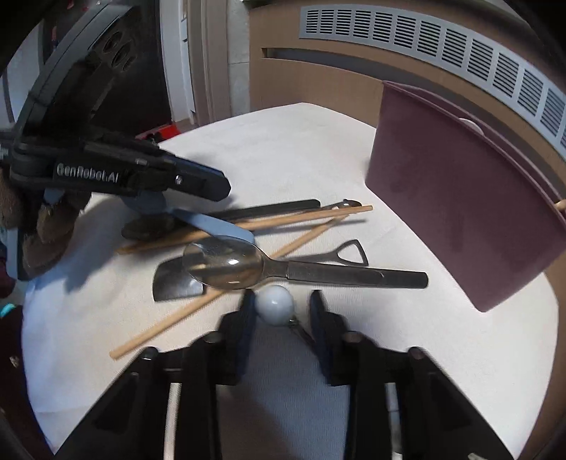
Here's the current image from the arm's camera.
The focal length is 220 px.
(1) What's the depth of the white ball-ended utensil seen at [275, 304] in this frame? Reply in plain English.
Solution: About 10.9 cm from the camera.
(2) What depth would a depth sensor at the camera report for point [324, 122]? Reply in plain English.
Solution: About 30.1 cm from the camera.
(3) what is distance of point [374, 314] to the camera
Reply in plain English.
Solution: Somewhere near 12.1 cm.
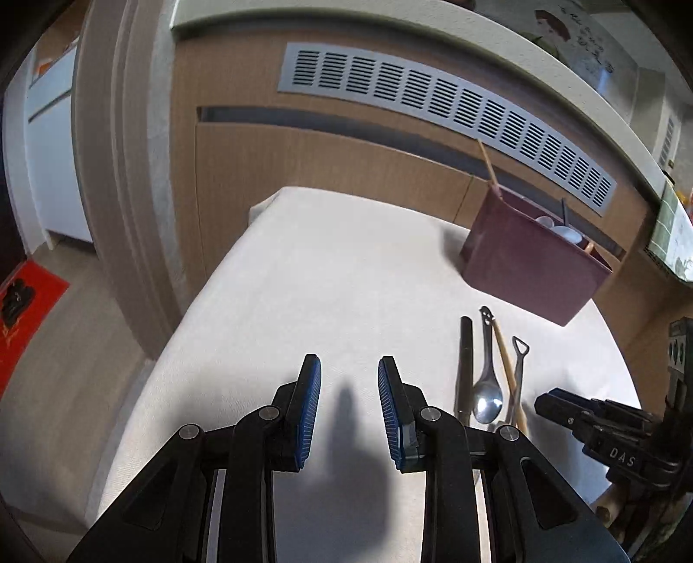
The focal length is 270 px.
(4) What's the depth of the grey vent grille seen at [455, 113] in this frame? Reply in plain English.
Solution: About 27.8 cm from the camera.
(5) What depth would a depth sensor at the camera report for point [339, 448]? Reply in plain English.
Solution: About 13.6 cm from the camera.
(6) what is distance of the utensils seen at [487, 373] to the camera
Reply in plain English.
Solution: Somewhere near 19.2 cm.
